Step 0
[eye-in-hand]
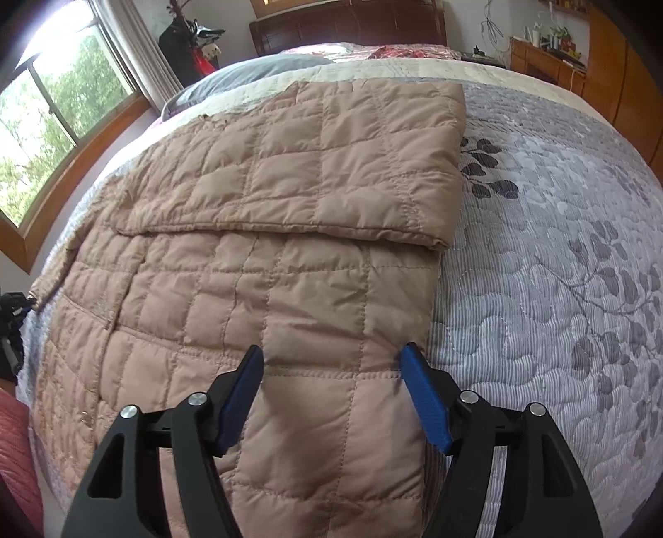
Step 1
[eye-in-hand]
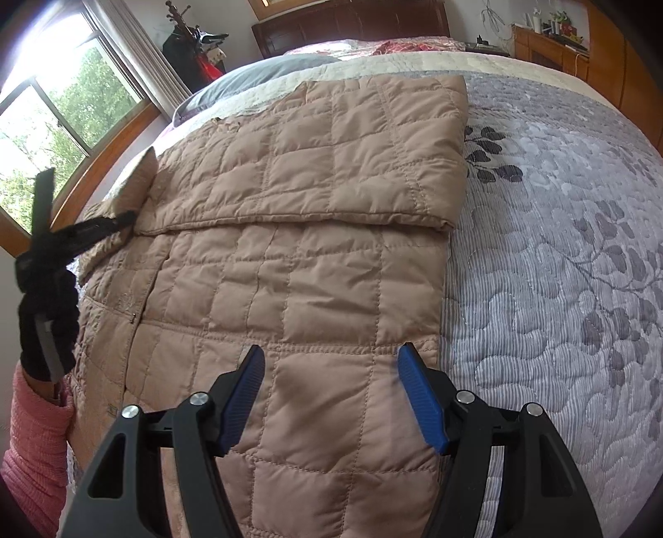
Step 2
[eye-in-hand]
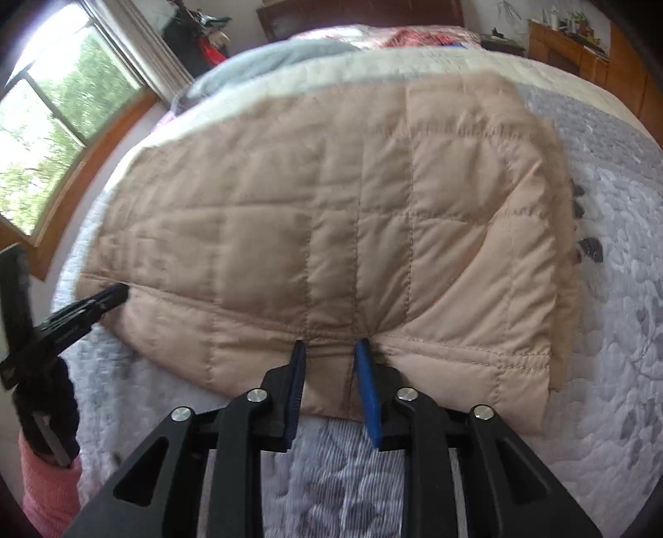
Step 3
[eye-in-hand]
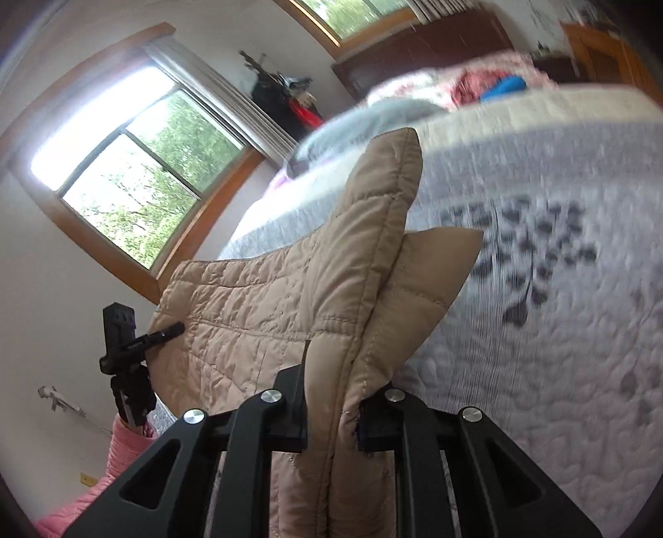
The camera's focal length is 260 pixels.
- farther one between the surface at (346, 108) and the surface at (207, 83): the surface at (346, 108)
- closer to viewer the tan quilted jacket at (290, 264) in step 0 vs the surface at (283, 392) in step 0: the surface at (283, 392) in step 0
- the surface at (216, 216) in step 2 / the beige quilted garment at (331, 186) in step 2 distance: 9cm
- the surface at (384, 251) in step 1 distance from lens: 13cm
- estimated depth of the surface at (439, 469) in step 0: 8cm
